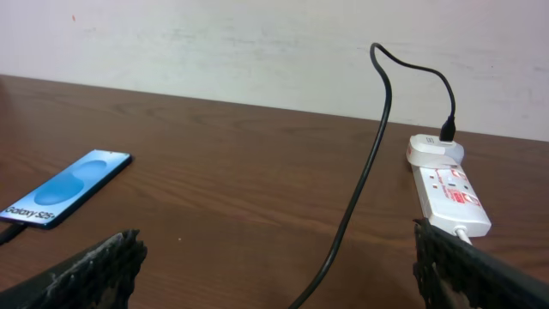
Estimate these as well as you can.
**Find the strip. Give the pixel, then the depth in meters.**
[447, 185], 0.355 meters

